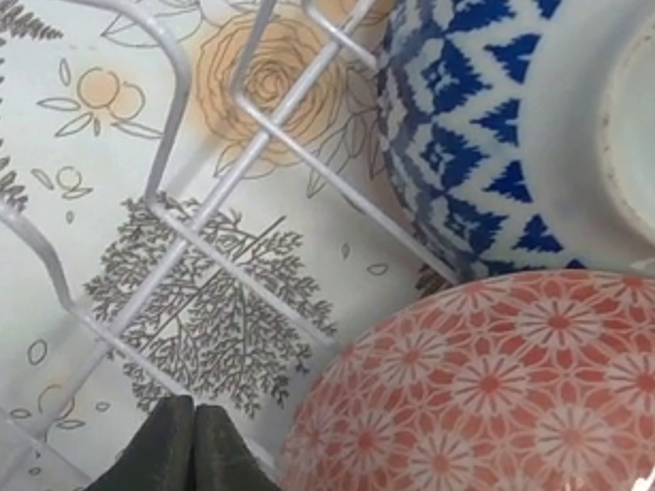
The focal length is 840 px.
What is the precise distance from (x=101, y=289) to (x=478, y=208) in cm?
9.6

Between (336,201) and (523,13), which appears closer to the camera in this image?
(523,13)

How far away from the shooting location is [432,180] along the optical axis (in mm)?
178

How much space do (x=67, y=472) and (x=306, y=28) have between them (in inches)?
5.14

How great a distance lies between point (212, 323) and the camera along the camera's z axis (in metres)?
0.21

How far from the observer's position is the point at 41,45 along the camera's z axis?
21.1 centimetres

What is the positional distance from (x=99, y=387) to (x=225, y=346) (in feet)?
0.11

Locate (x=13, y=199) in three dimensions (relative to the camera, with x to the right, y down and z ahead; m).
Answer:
(-0.080, -0.012, 0.206)

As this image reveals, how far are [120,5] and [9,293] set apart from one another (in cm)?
7.9

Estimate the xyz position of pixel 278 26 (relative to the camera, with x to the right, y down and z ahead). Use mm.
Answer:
(-13, -57, 224)

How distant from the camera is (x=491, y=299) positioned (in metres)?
0.16

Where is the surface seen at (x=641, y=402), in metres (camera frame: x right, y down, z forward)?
(0.049, 0.025, 0.139)

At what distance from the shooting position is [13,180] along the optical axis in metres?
0.21

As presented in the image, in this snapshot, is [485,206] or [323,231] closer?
[485,206]

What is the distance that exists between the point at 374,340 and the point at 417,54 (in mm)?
58

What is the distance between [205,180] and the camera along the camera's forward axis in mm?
217

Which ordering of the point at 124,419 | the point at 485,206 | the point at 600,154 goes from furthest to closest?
1. the point at 124,419
2. the point at 485,206
3. the point at 600,154

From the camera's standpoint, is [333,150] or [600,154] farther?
[333,150]

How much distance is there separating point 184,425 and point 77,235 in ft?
0.32

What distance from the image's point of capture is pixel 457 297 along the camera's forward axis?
0.535ft

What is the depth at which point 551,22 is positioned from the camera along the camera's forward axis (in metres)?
0.16

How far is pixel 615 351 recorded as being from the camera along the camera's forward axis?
14.5 centimetres

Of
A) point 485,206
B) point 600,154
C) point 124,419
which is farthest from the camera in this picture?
point 124,419
